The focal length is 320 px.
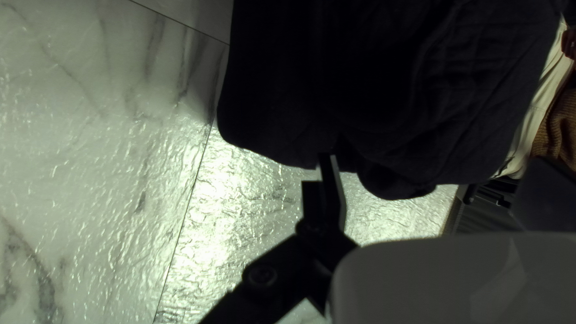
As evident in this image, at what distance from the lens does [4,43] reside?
0.482 ft

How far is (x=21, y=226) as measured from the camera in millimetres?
170

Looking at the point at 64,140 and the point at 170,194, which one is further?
the point at 170,194

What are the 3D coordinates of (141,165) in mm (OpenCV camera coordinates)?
(-88, -3, 193)

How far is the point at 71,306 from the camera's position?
0.639ft

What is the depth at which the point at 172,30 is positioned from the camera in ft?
0.597

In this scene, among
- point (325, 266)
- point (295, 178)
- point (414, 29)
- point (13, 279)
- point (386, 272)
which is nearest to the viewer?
point (386, 272)

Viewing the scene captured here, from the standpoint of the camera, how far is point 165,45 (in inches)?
7.16

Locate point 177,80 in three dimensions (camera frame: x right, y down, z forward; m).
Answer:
(-0.066, -0.053, 0.191)

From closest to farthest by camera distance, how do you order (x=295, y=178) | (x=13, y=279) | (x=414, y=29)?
(x=414, y=29), (x=13, y=279), (x=295, y=178)

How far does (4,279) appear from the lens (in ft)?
0.565

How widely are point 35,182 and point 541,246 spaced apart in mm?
212

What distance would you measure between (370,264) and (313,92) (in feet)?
0.359

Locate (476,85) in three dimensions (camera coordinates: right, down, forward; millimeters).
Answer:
(102, -46, 177)

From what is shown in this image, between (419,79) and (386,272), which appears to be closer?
(386,272)

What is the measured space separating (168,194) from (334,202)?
13.6cm

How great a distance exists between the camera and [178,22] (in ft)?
0.598

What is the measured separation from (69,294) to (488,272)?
0.720 feet

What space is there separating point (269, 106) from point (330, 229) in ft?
0.287

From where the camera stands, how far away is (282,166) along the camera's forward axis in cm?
24.8

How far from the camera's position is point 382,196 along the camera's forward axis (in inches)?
7.44

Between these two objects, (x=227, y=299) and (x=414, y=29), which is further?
(x=414, y=29)

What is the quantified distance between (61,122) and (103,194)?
4.5cm
